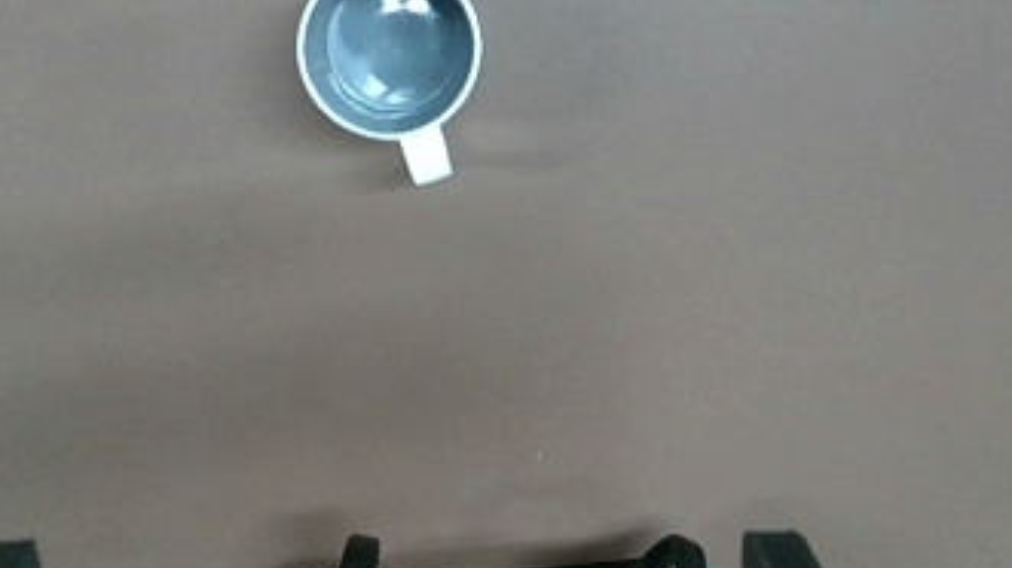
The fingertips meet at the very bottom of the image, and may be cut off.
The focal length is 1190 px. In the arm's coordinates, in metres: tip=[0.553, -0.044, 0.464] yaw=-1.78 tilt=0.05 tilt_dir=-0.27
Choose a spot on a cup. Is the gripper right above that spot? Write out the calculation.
Cup: at (386, 44)
Spot straight below the gripper: (441, 185)
Error right in the picture ≈ -0.026 m
Error up in the picture ≈ 0.075 m
Picture right, in the arm's axes = (cos(yaw), sin(yaw)) = (cos(-1.78), sin(-1.78)) = (-0.208, -0.978)
Picture up, in the arm's axes = (-sin(yaw), cos(yaw)) = (0.978, -0.208)
Move = error right · picture right + error up · picture up = -0.026 · (-0.208, -0.978) + 0.075 · (0.978, -0.208) = (0.079, 0.010) m
New position = tip + move = (0.553, -0.044) + (0.079, 0.010) = (0.632, -0.034) m
Distance to move = √(0.079² + 0.010²) = 0.080 m
Lined up (within 0.02 m)? 0.080 ≥ 0.02, so no
